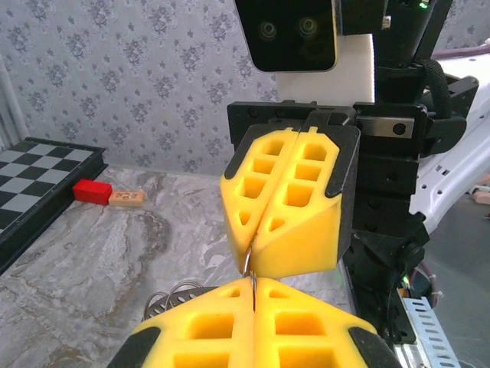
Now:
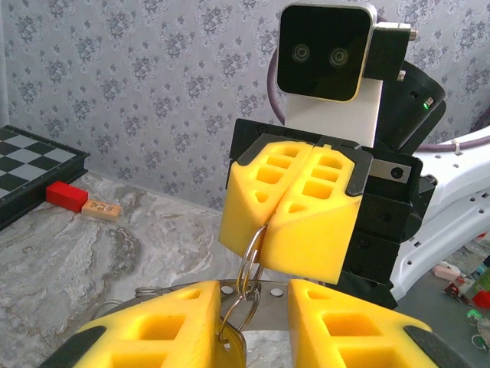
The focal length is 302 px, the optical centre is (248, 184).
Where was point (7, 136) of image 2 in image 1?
[28, 148]
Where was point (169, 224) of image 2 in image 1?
[193, 199]
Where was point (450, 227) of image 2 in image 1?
[477, 145]
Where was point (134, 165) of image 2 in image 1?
[150, 150]
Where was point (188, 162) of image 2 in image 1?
[201, 137]
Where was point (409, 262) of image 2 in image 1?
[439, 192]
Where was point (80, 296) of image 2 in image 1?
[122, 278]
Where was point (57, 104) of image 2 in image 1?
[66, 107]
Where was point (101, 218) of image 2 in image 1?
[128, 206]
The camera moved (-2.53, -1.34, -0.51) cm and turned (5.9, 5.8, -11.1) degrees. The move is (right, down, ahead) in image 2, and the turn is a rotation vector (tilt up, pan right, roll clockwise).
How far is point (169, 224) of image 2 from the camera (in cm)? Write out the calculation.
In image 1: (193, 199)
Lens distortion: small
With the camera's turn undone = (193, 199) rotated by (-5.9, -5.8, 11.1) degrees = (155, 217)
Disparity in x = 155 − 169 = -14 px
Pixels from centre = 155 − 248 = -93 px
Depth = (focal length × move right − pixels from centre × move ahead) / disparity = (302 × (-2.53) − (-93) × (-0.51)) / (-14) = (-764.06 − 47.43) / (-14) = -811.49 / (-14) = 58.0 cm
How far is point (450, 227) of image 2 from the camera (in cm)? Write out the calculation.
In image 1: (477, 145)
Lens distortion: small
With the camera's turn undone = (477, 145) rotated by (-5.9, -5.8, 11.1) degrees = (432, 217)
Disparity in x = 432 − 450 = -18 px
Pixels from centre = 432 − 248 = 184 px
Depth = (focal length × move right − pixels from centre × move ahead) / disparity = (302 × (-2.53) − 184 × (-0.51)) / (-18) = (-764.06 − (-93.84)) / (-18) = -670.22 / (-18) = 37.2 cm
